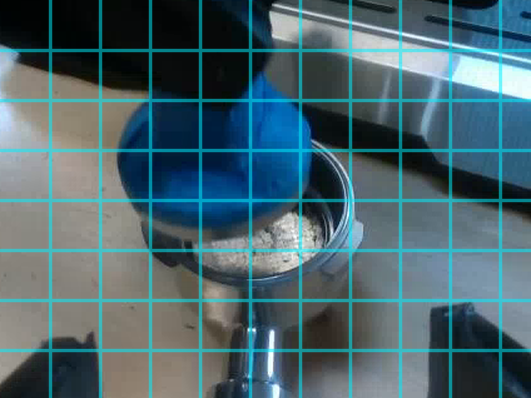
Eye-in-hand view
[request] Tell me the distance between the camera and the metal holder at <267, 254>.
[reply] ~22.1 centimeters
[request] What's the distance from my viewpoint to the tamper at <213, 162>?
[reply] ~18.4 centimeters
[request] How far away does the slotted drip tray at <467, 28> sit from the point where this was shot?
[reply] ~29.6 centimeters
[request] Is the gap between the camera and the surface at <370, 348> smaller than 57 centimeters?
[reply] yes
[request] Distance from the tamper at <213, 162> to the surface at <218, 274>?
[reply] ~3.4 centimeters
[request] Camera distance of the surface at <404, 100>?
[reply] ~29.6 centimeters
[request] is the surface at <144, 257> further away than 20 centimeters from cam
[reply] yes
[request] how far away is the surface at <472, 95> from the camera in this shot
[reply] ~28.2 centimeters
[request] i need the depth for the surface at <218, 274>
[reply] ~20.3 centimeters
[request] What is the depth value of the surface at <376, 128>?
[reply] ~31.0 centimeters
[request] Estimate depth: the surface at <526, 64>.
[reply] ~27.9 centimeters
